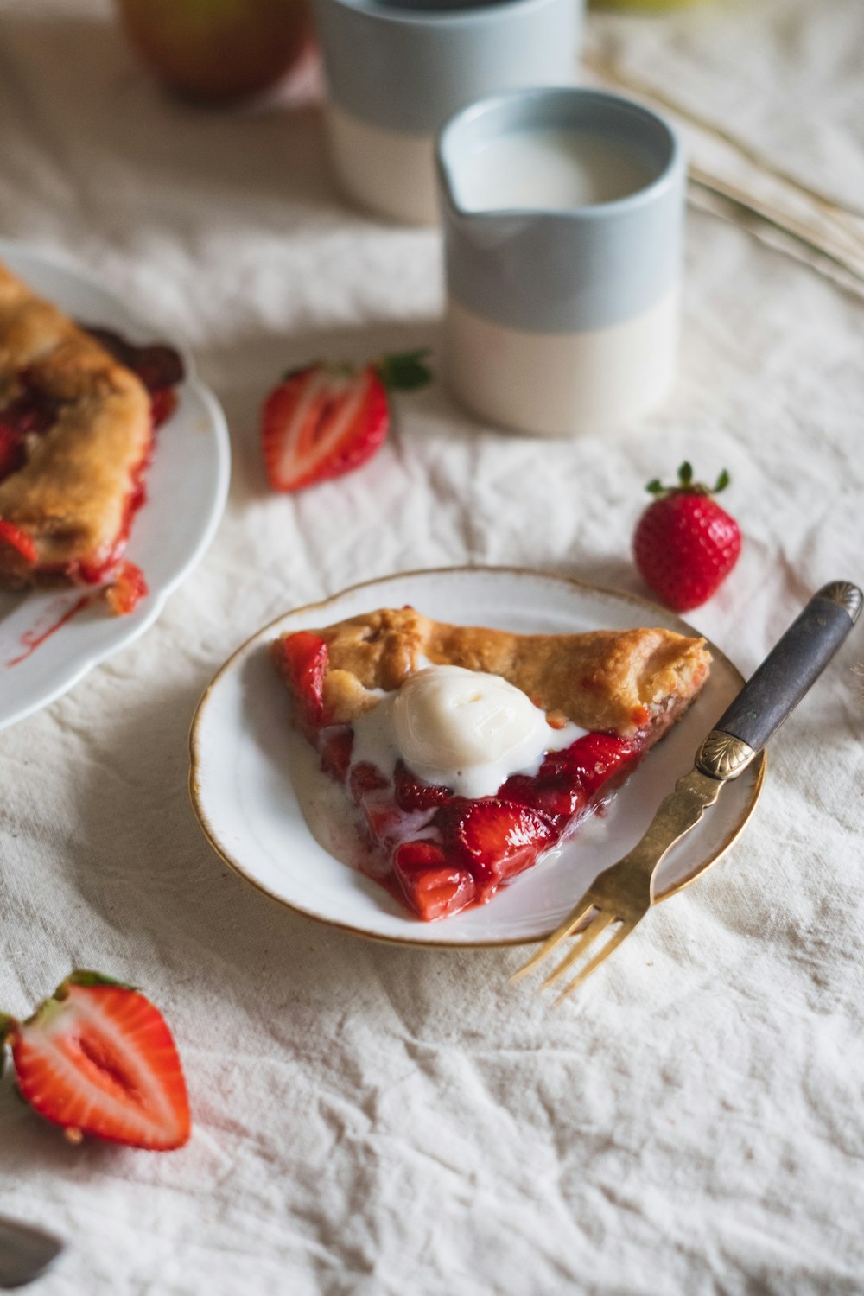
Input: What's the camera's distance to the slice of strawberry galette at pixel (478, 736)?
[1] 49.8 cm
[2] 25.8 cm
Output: [1]
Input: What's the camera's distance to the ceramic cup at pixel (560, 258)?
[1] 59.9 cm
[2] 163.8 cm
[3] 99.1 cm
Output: [1]
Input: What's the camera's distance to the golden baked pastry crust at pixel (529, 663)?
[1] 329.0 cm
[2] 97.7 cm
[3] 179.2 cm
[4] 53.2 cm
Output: [4]
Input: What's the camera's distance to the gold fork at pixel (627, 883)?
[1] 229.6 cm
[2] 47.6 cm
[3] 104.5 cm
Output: [2]
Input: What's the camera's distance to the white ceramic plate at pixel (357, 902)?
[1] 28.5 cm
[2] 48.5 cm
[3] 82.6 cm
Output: [2]
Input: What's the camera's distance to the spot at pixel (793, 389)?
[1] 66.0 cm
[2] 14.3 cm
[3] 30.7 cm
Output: [1]
